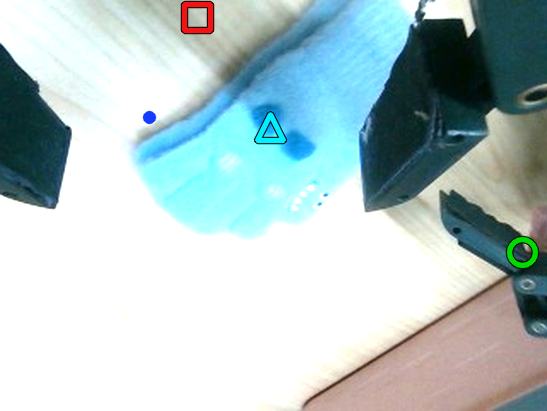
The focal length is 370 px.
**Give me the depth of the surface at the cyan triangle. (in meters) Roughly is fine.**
0.15m

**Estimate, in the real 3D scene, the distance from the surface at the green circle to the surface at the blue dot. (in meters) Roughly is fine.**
0.17m

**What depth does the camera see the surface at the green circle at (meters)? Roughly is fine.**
0.16m

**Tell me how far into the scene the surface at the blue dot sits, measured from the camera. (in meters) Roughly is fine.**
0.17m

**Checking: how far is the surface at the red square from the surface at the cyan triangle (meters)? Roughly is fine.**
0.05m

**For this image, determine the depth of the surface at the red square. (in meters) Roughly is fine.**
0.15m

